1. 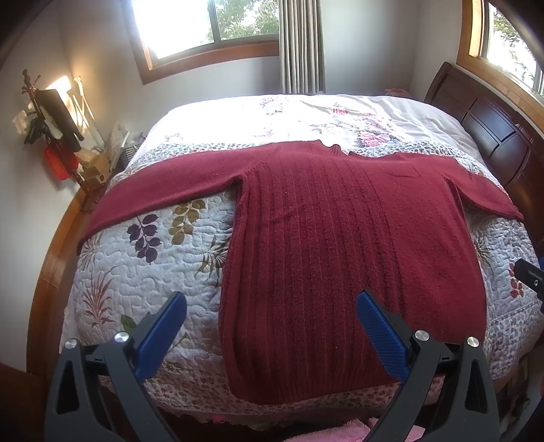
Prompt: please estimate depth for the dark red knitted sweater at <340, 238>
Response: About 0.270 metres from the camera.

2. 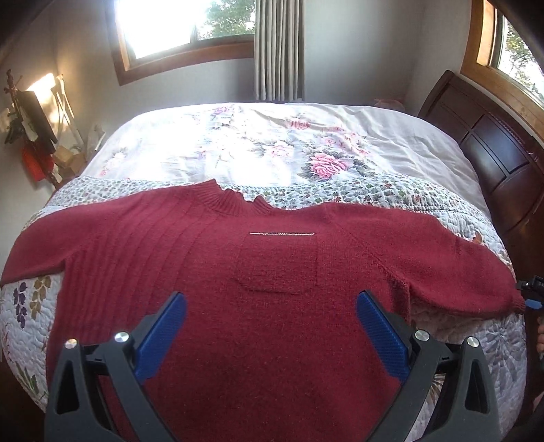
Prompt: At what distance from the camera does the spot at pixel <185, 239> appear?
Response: Estimated at 0.239 metres.

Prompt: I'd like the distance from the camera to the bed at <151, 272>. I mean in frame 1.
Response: 0.274 metres from the camera.

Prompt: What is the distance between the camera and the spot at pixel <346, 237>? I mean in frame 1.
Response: The depth is 0.268 metres.

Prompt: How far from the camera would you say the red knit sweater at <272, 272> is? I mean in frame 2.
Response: It's roughly 0.205 metres from the lens.

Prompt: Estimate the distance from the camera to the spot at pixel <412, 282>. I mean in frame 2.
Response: Close to 0.207 metres.

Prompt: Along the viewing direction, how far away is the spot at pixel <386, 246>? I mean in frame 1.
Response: Somewhere near 0.256 metres.

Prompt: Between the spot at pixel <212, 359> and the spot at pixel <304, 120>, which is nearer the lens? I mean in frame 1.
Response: The spot at pixel <212, 359>, it seems.

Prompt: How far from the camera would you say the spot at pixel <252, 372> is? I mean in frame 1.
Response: It's about 0.213 metres away.

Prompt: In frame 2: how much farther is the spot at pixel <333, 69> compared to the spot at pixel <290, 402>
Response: 1.133 metres, approximately.

